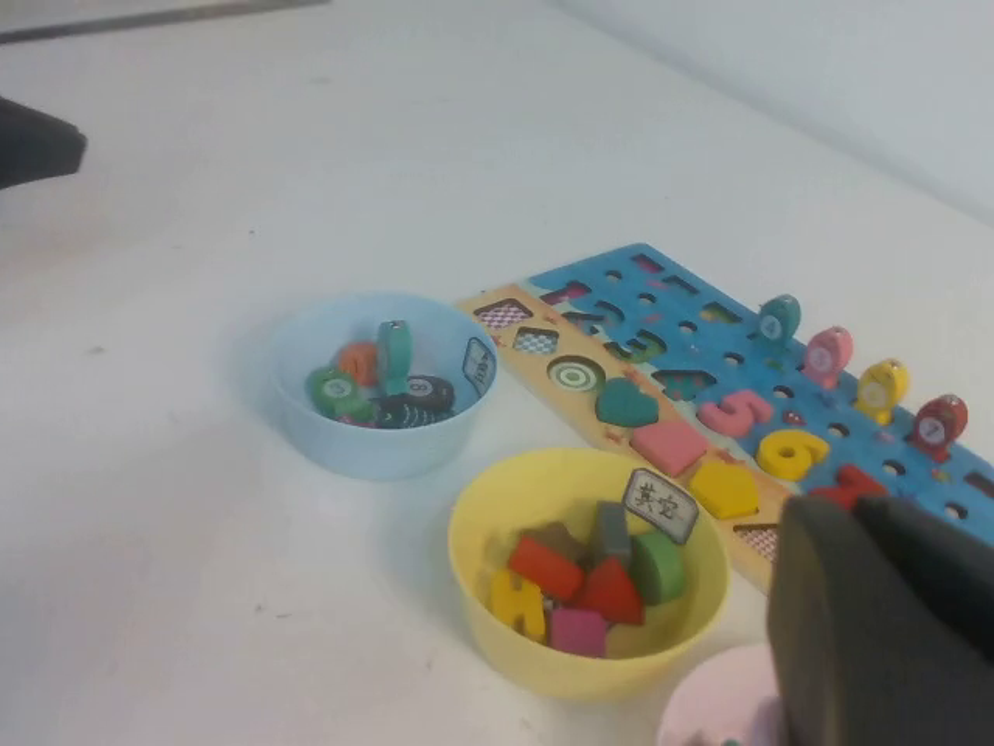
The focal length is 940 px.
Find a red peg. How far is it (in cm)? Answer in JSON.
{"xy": [940, 420], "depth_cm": 52.2}
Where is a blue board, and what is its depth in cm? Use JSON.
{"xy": [629, 294], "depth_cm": 64.4}
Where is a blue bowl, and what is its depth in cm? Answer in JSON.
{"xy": [454, 348], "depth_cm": 53.2}
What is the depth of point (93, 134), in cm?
75.8
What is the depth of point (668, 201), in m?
0.773
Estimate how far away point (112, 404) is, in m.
0.507
